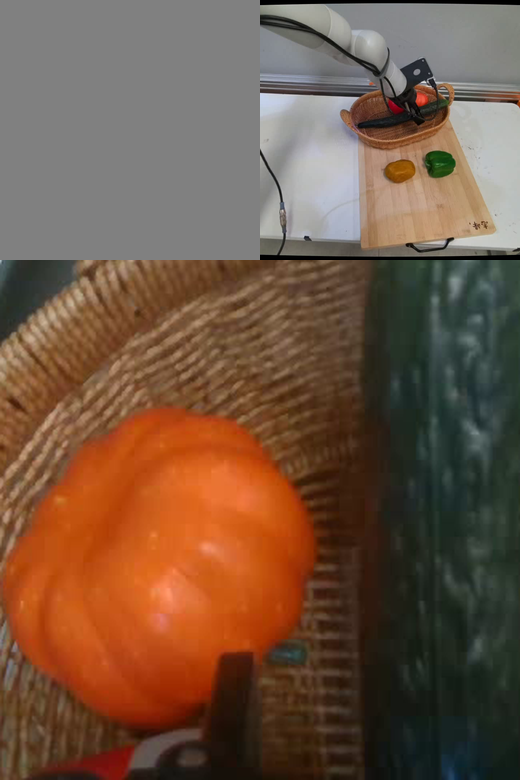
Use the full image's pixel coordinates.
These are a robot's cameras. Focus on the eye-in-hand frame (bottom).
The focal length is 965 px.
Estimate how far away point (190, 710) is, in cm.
21.1
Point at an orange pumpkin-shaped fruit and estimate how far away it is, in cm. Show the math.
Pixel: (161, 561)
Endpoints: (38, 667), (275, 464)
Size in pixels = √((275 - 38)² + (667 - 464)²) = 312 px
True size ≈ 7.1 cm
Distance from the camera = focal length × true size / size in pixels = 965 × 7.1 / 312 = 22.0 cm
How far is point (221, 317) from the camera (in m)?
0.251
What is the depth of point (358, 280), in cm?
24.7
